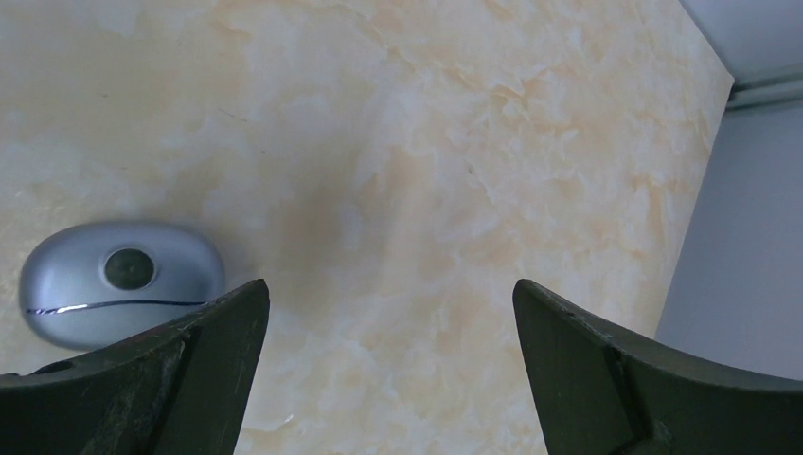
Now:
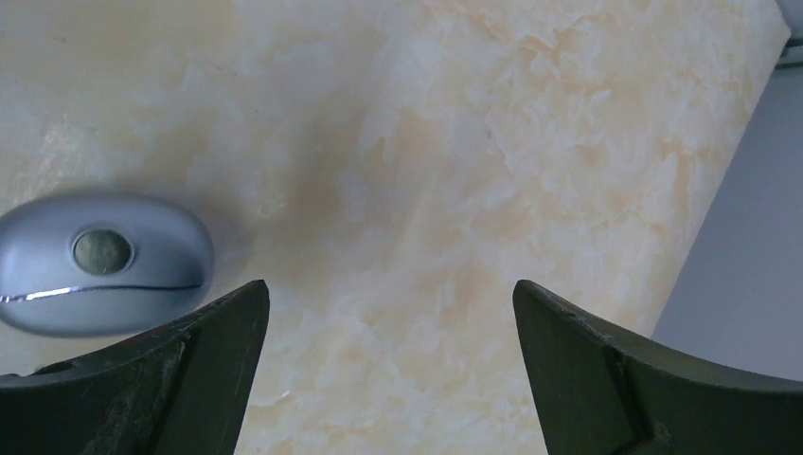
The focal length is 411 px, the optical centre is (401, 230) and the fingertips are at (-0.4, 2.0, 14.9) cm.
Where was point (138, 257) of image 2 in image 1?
[160, 275]
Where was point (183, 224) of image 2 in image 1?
[199, 247]
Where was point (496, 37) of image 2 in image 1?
[470, 87]
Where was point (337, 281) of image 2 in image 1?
[337, 305]
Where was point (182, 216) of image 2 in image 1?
[198, 240]
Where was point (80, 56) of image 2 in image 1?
[116, 108]
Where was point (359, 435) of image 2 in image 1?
out of view
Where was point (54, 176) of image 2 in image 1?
[89, 208]
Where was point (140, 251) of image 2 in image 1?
[162, 269]
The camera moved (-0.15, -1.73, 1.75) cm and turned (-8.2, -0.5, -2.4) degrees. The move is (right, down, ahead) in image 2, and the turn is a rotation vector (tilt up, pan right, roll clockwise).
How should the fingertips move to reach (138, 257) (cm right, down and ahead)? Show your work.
In image 1: (160, 275)
Lens distortion: small
Without the rotation = (160, 275) rotated by (8.2, 0.5, 2.4) degrees = (165, 206)
Disparity in y = 206 - 257 = -51 px
Pixels from centre = 206 - 230 = -24 px
Depth = (focal length * move down - pixels from centre * move ahead) / disparity = (411 * (-1.73) - (-24) * 1.75) / (-51) = (-711.03 - (-42)) / (-51) = -669.03 / (-51) = 13.1 cm
Right of the camera = (x - centre x) * depth / focal length = (138 - 401) * 13.1 / 411 = -8.4 cm
Down from the camera = (y - centre y) * depth / focal length = (257 - 230) * 13.1 / 411 = 0.9 cm
From the fingertips = (right, down, depth) - fingertips = (-8.4, 0.9, 13.1) - (-0.4, 2.0, 14.9) = (-8.0, -1.1, -1.8) cm
Between the fingers? no
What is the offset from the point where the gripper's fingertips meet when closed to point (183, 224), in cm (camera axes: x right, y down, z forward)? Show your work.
In image 1: (199, 247)
Lens distortion: small
Without the rotation = (199, 247) rotated by (8.2, 0.5, 2.4) degrees = (203, 180)
Disparity in y = 180 - 224 = -44 px
Pixels from centre = 180 - 230 = -50 px
Depth = (focal length * move down - pixels from centre * move ahead) / disparity = (411 * (-1.73) - (-50) * 1.75) / (-44) = (-711.03 - (-87.5)) / (-44) = -623.53 / (-44) = 14.2 cm
Right of the camera = (x - centre x) * depth / focal length = (183 - 401) * 14.2 / 411 = -7.5 cm
Down from the camera = (y - centre y) * depth / focal length = (224 - 230) * 14.2 / 411 = -0.2 cm
From the fingertips = (right, down, depth) - fingertips = (-7.5, -0.2, 14.2) - (-0.4, 2.0, 14.9) = (-7.1, -2.2, -0.7) cm
Between the fingers? no
